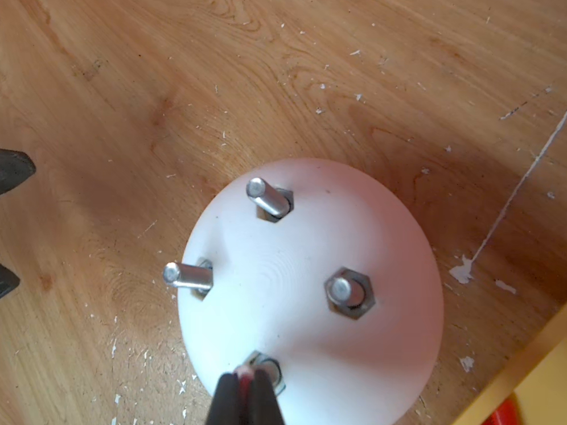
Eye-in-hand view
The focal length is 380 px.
* **pixel (422, 157) depth (from camera):** 247 mm.
* **extra depth of pixel (45, 61) over pixel (295, 46):** 84 mm.
* **farther-by pixel (323, 143) vs pixel (282, 283):** 137 mm.
* **pixel (16, 406) vs pixel (198, 403) nearer camera:** Pixel (198, 403).
